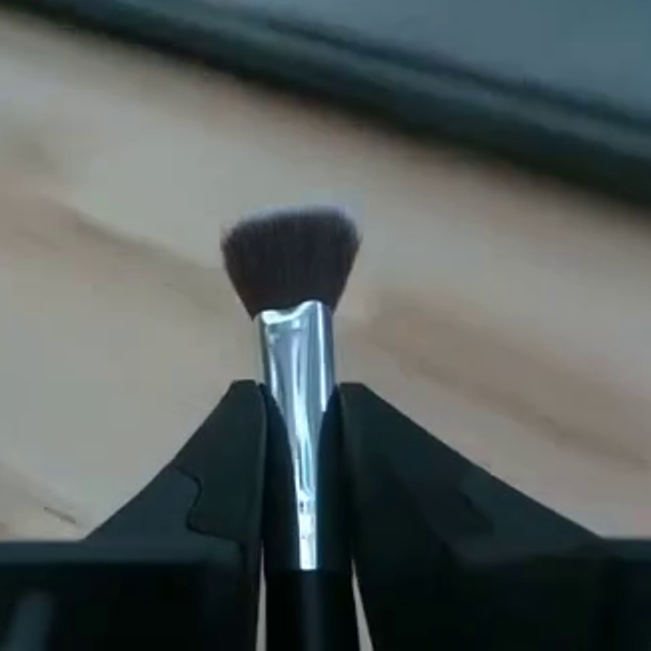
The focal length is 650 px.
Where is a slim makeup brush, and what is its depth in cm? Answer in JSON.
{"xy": [290, 248], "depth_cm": 10.8}
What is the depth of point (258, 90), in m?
0.288
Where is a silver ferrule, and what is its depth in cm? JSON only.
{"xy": [296, 332], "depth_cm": 10.0}
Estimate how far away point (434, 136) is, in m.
0.263
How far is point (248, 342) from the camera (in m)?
0.206
